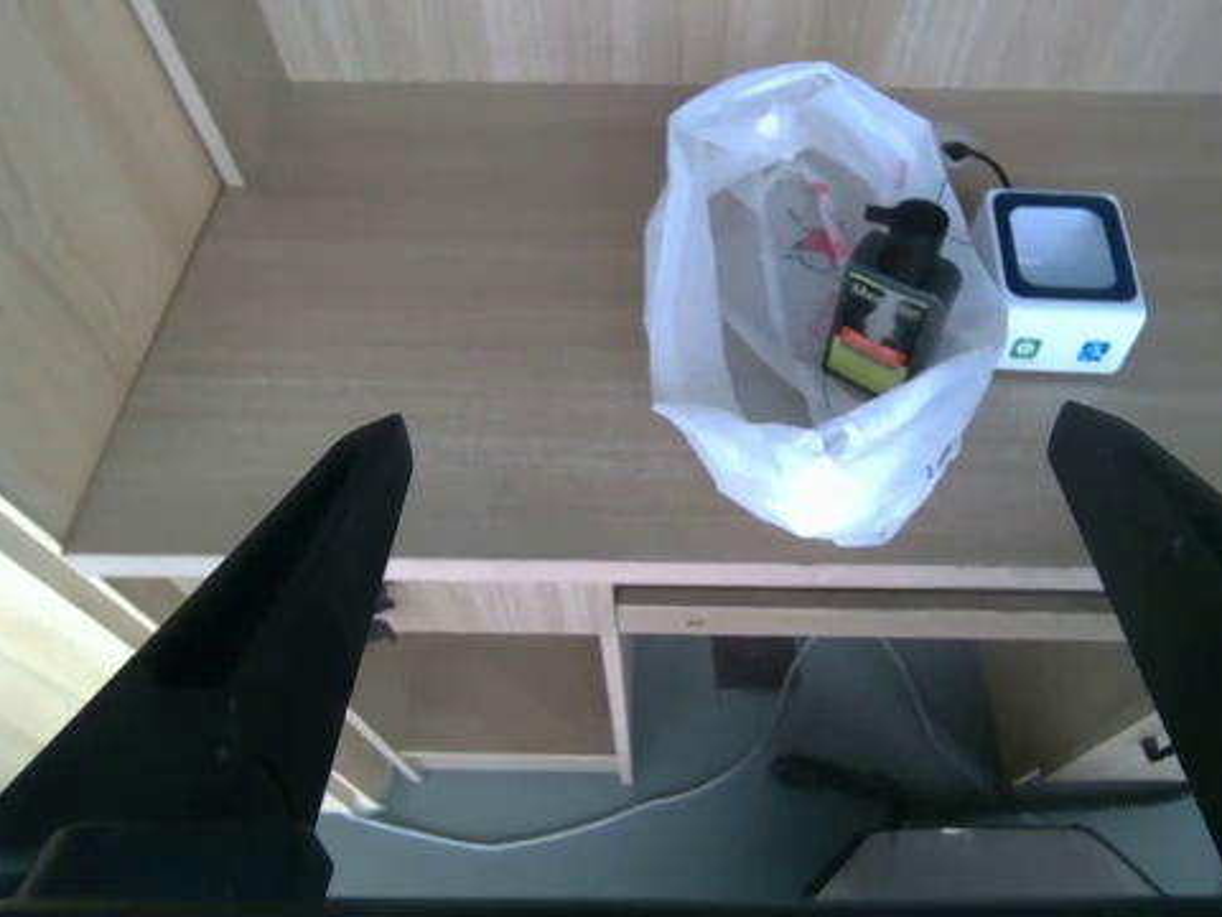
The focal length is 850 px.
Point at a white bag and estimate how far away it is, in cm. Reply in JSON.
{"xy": [793, 149], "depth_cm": 59.3}
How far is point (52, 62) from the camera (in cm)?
46.1
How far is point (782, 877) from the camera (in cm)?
101.1
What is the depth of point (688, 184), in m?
0.511
